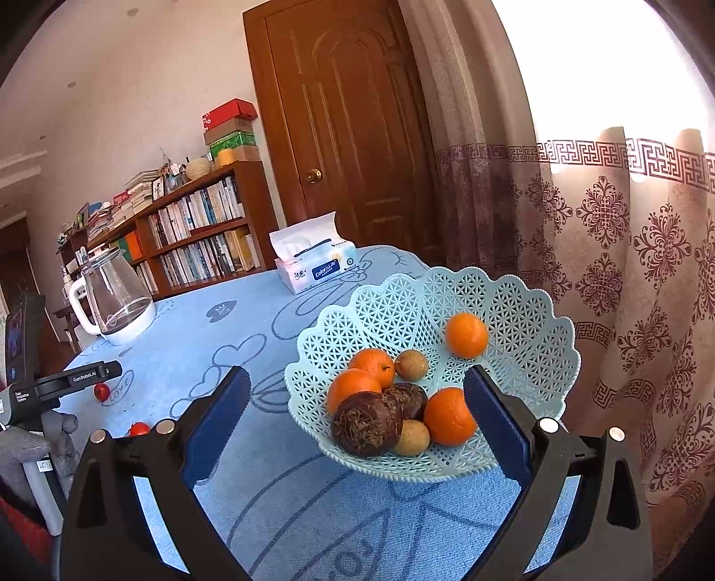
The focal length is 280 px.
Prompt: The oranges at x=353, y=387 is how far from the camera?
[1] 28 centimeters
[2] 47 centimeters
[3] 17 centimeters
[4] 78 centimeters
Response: [3]

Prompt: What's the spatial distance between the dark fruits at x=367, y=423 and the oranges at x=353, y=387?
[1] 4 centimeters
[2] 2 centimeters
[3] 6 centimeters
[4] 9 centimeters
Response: [1]

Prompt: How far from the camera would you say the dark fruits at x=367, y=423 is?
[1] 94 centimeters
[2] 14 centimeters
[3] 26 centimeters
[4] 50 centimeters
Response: [2]

